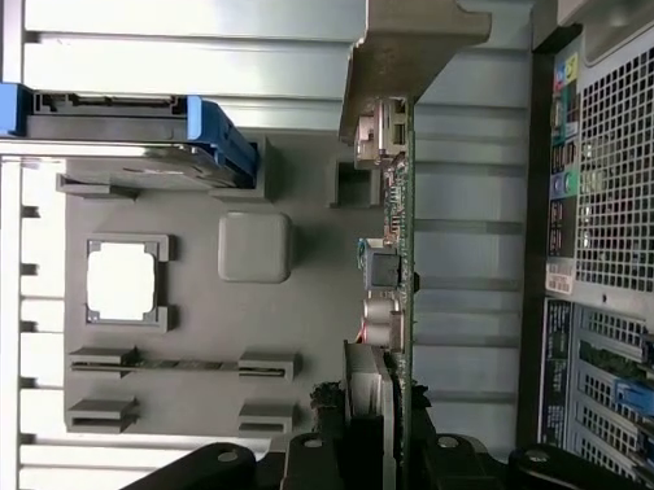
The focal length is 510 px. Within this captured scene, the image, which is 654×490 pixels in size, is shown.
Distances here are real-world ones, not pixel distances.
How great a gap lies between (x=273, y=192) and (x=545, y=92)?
190 mm

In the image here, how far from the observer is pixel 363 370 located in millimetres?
135

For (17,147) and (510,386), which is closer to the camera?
(17,147)

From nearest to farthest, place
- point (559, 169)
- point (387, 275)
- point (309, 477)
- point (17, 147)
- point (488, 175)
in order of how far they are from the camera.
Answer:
point (309, 477), point (387, 275), point (17, 147), point (559, 169), point (488, 175)

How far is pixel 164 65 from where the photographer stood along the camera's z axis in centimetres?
35.7

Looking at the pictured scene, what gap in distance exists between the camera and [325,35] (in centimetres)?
35.3

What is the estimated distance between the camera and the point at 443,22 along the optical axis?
10.2 centimetres

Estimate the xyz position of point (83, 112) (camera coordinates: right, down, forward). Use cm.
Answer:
(-9.4, -5.1, 20.0)

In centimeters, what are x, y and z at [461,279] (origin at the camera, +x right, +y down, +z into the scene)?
(9.3, 2.4, 35.2)

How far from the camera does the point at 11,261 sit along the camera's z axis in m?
0.360

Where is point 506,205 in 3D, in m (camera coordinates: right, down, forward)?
(0.124, -0.027, 0.350)

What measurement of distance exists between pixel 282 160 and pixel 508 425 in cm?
24.3

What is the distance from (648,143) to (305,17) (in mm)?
232

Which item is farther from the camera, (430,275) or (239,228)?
(430,275)

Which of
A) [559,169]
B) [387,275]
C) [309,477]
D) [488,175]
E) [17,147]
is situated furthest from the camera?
[488,175]

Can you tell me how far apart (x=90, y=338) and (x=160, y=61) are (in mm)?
197

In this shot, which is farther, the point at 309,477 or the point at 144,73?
the point at 144,73

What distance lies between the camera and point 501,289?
35.1 cm

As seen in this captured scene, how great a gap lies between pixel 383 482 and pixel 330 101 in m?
0.282

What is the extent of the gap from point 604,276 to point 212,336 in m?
0.245

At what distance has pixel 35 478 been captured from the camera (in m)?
0.363

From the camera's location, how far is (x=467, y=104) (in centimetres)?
35.0

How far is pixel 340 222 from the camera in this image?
1.146 ft
